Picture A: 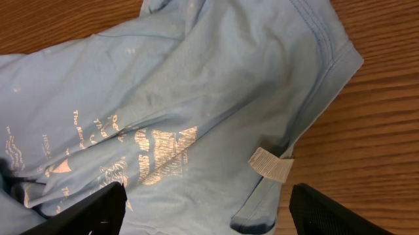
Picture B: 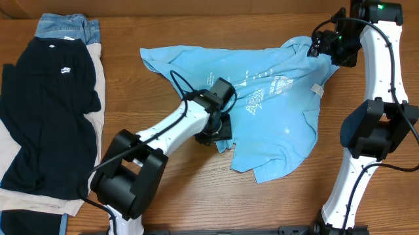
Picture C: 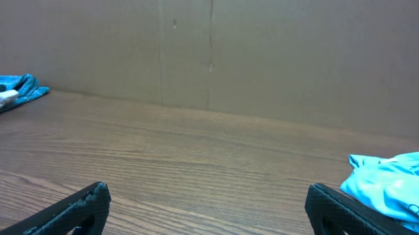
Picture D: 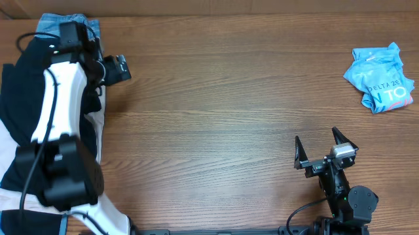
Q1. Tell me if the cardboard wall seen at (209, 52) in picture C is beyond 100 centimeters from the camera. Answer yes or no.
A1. no

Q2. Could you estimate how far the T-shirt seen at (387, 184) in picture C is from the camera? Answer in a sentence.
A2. That's 33.1 centimeters.

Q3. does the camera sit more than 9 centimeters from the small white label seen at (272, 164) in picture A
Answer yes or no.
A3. yes

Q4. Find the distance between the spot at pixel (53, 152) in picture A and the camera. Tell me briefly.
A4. 28.9 centimeters or so.

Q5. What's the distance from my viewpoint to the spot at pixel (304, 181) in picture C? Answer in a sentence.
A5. That's 38.6 centimeters.

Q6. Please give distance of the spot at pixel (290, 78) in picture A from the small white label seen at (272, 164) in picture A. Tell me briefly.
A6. Looks like 8.7 centimeters.

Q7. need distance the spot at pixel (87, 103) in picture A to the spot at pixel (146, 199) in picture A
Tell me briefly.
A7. Estimated: 14.2 centimeters.

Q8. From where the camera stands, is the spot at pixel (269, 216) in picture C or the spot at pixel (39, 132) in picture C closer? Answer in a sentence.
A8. The spot at pixel (269, 216) in picture C is closer.

